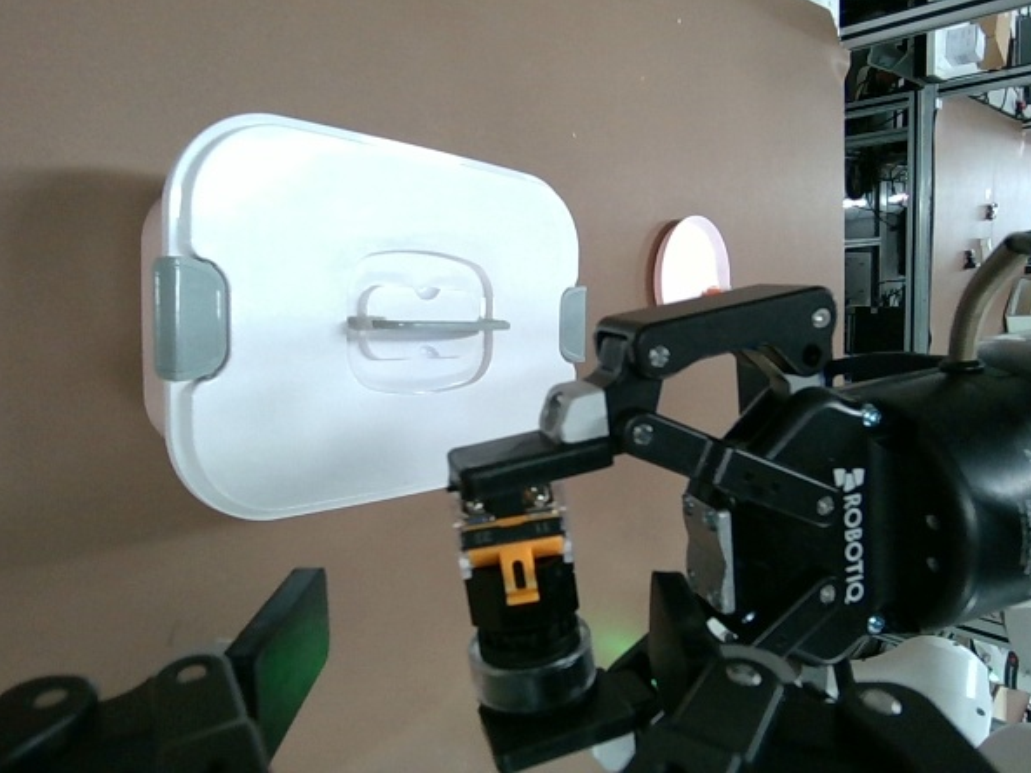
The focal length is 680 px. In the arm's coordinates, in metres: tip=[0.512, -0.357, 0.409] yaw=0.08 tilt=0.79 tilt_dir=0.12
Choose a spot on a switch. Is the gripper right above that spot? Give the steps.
Switch: at (519, 566)
Where the gripper would land: (487, 617)
Gap right in the image ≈ 0.003 m
Gap up in the image ≈ 0.015 m
Image right, in the arm's axes = (cos(yaw), sin(yaw)) = (cos(0.08), sin(0.08)) = (0.997, 0.080)
Image up, in the arm's axes = (-sin(yaw), cos(yaw)) = (-0.080, 0.997)
Move = gap right · image right + gap up · image up = 0.003 · (0.997, 0.080) + 0.015 · (-0.080, 0.997) = (0.002, 0.015) m
New position = tip + move = (0.512, -0.357) + (0.002, 0.015) = (0.514, -0.342) m
Length of the move = √(0.002² + 0.015²) = 0.015 m
Lined up (within 0.02 m)? 0.015 < 0.02, so yes
